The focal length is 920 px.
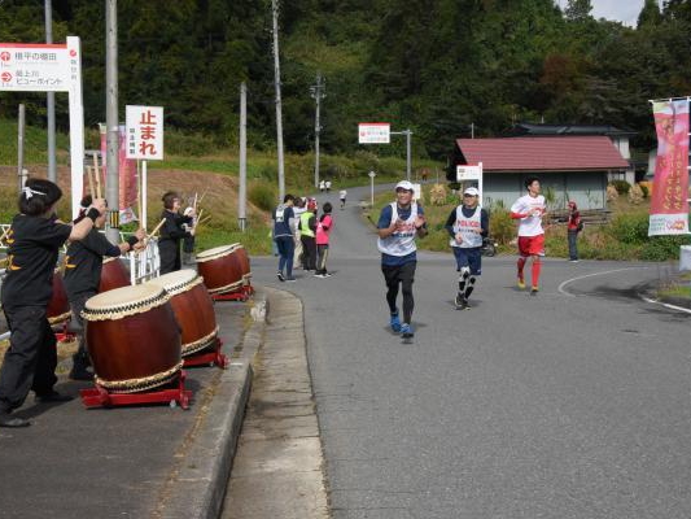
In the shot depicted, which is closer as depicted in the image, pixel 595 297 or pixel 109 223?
pixel 109 223

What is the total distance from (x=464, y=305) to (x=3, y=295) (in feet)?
28.2

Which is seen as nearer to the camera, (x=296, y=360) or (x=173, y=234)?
(x=296, y=360)

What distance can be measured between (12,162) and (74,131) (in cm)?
3598

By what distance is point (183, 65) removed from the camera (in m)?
75.6

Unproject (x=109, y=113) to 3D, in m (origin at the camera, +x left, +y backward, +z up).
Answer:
(3.32, -12.92, 2.05)

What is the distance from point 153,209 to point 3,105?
91.3 ft

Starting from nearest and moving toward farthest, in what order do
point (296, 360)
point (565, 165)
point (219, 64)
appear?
point (296, 360) → point (565, 165) → point (219, 64)

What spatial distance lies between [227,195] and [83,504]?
45105mm

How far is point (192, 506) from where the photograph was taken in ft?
14.5

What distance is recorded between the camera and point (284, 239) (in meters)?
19.7

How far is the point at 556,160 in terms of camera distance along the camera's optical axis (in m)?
49.0

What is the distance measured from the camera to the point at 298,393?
811cm

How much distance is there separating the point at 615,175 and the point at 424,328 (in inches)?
2341

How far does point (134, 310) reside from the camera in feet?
21.3

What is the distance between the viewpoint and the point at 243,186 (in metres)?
39.4

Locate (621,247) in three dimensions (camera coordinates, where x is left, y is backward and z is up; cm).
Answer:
(-935, -3136, 42)

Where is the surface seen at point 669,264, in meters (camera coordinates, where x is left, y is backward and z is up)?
(-9.31, -26.61, -0.13)

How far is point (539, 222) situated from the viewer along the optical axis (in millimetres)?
15668

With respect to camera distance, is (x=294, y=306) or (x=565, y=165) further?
(x=565, y=165)

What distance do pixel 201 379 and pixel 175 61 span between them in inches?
2782

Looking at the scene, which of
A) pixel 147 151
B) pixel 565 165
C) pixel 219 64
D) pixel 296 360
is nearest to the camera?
pixel 296 360

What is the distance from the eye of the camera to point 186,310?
8206 mm
